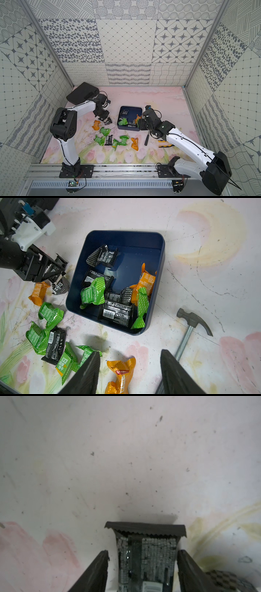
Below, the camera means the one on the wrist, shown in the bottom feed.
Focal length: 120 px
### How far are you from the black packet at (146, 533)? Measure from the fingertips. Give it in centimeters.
2.7 centimeters.

